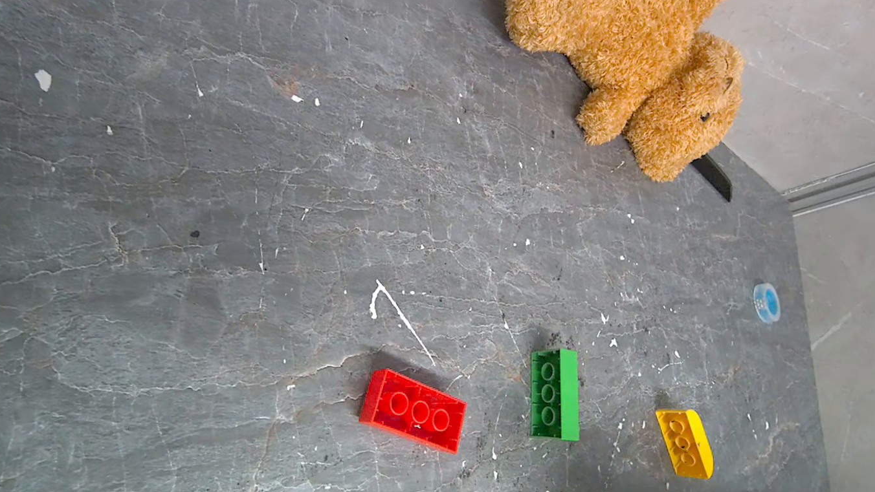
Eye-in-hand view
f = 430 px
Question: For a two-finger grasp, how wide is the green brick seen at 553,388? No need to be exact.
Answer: 4 cm.

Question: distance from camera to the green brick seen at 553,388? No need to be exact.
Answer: 34 cm.

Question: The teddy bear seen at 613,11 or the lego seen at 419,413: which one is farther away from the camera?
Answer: The teddy bear.

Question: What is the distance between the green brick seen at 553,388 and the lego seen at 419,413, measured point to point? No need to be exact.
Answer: 12 cm.

